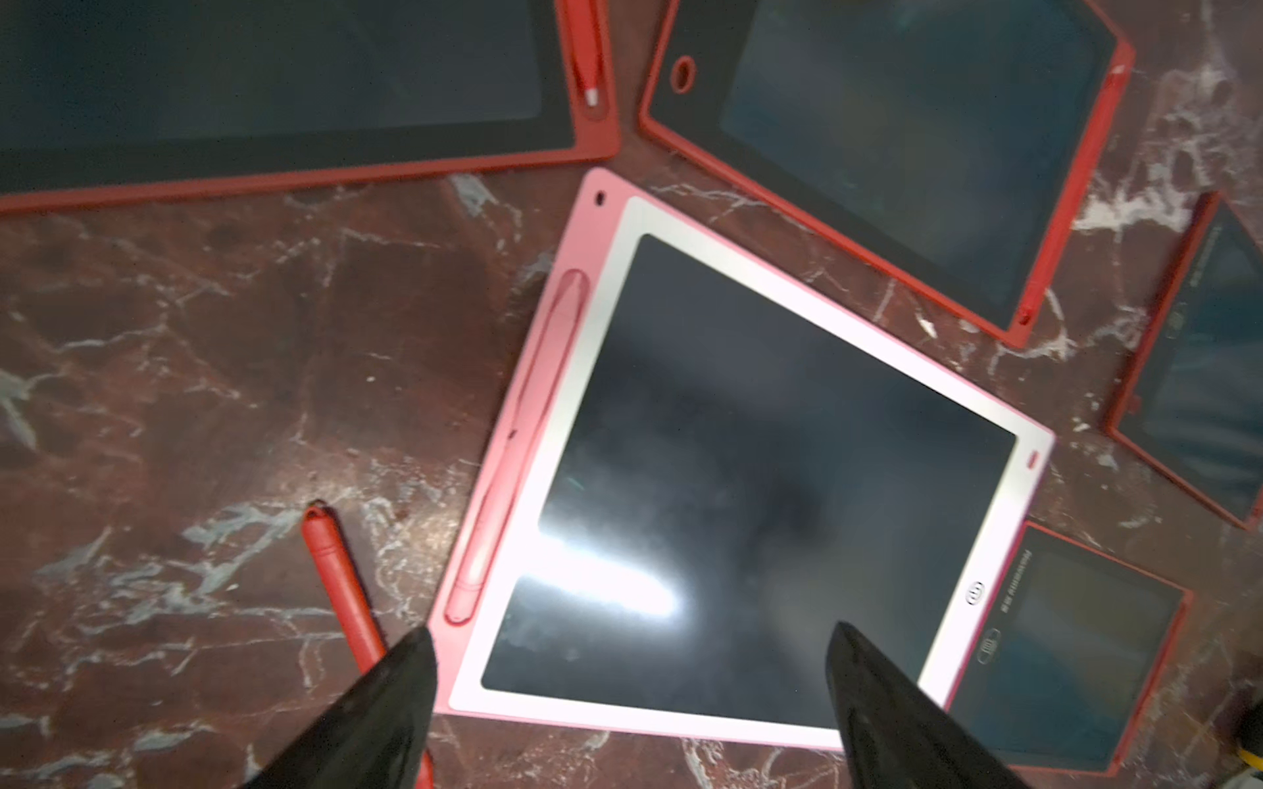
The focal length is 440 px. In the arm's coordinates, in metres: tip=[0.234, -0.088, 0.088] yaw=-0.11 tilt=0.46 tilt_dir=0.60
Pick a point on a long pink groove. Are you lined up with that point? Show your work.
Long pink groove: at (520, 450)
Where the gripper would land: (561, 505)
Gap right in the image ≈ -0.013 m
Gap up in the image ≈ 0.022 m
Image right, in the arm's axes = (cos(yaw), sin(yaw)) = (cos(-0.11), sin(-0.11)) = (0.994, -0.110)
Image up, in the arm's axes = (-sin(yaw), cos(yaw)) = (0.110, 0.994)
Move = gap right · image right + gap up · image up = -0.013 · (0.994, -0.110) + 0.022 · (0.110, 0.994) = (-0.011, 0.023) m
Goal = tip + move = (0.234, -0.088) + (-0.011, 0.023) = (0.223, -0.065) m
Distance to move = √((-0.011)² + 0.023²) = 0.025 m
Lined up (within 0.02 m)? 0.025 ≥ 0.02, so no
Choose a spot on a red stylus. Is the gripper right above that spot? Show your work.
Red stylus: at (342, 587)
Where the gripper would land: (561, 505)
Gap right in the image ≈ -0.071 m
Gap up in the image ≈ -0.015 m
Image right, in the arm's axes = (cos(yaw), sin(yaw)) = (cos(-0.11), sin(-0.11)) = (0.994, -0.110)
Image up, in the arm's axes = (-sin(yaw), cos(yaw)) = (0.110, 0.994)
Move = gap right · image right + gap up · image up = -0.071 · (0.994, -0.110) + (-0.015) · (0.110, 0.994) = (-0.072, -0.007) m
Goal = tip + move = (0.234, -0.088) + (-0.072, -0.007) = (0.162, -0.095) m
Distance to move = √((-0.072)² + (-0.007)²) = 0.072 m
Lined up (within 0.02 m)? 0.072 ≥ 0.02, so no
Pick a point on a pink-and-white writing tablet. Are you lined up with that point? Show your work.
Pink-and-white writing tablet: at (766, 437)
Where the gripper would land: (561, 505)
Gap right in the image ≈ 0.087 m
Gap up in the image ≈ 0.017 m
Image right, in the arm's axes = (cos(yaw), sin(yaw)) = (cos(-0.11), sin(-0.11)) = (0.994, -0.110)
Image up, in the arm's axes = (-sin(yaw), cos(yaw)) = (0.110, 0.994)
Move = gap right · image right + gap up · image up = 0.087 · (0.994, -0.110) + 0.017 · (0.110, 0.994) = (0.088, 0.007) m
Goal = tip + move = (0.234, -0.088) + (0.088, 0.007) = (0.322, -0.081) m
Distance to move = √(0.088² + 0.007²) = 0.088 m
Lined up (within 0.02 m)? 0.088 ≥ 0.02, so no
